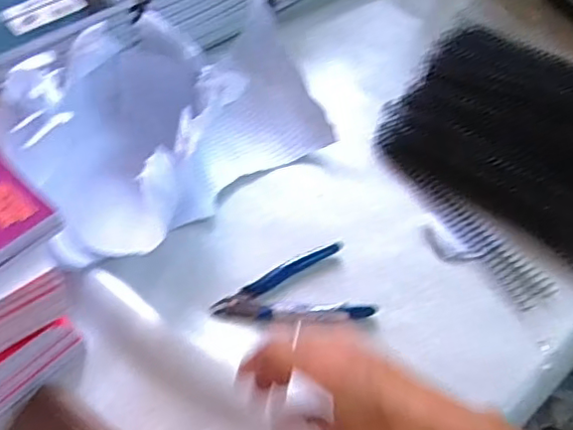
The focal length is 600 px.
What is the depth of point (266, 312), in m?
0.478
